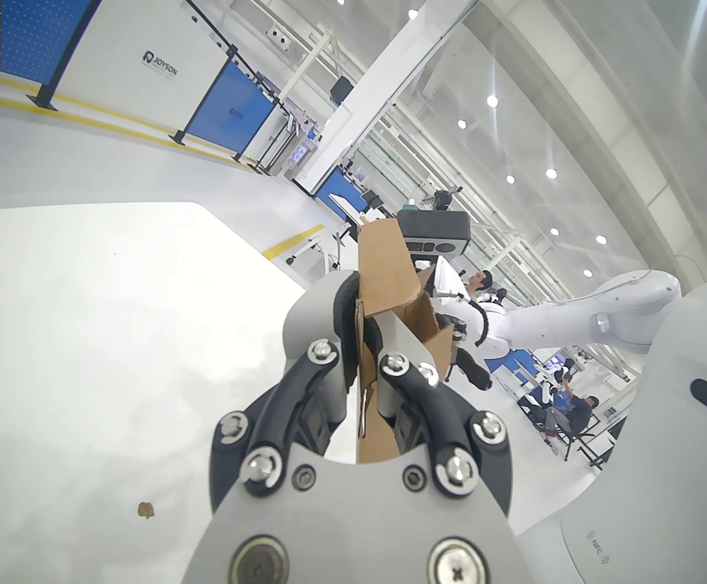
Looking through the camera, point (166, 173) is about 7 feet away.
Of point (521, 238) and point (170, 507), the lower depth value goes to point (170, 507).
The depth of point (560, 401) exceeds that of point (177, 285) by 14 feet.
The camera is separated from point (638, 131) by 11 feet.
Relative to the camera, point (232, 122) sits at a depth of 11 feet.
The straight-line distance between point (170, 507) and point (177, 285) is 1 foot.
